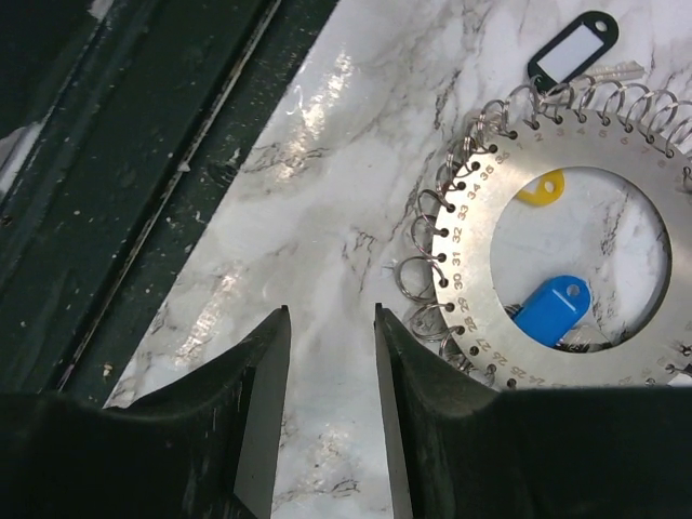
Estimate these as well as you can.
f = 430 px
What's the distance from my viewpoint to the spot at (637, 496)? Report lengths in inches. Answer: Roughly 1.2 in.
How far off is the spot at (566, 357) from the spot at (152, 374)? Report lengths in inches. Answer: Roughly 7.7 in.
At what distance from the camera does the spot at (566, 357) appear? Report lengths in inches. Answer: Roughly 7.7 in.
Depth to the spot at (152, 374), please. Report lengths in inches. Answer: Roughly 8.1 in.
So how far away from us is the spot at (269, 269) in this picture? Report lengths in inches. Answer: Roughly 8.0 in.
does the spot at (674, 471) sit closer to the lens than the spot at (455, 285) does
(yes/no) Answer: Yes.
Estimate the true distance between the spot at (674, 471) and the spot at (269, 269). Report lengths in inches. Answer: Roughly 7.3 in.
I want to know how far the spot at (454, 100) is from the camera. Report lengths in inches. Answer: Roughly 7.9 in.
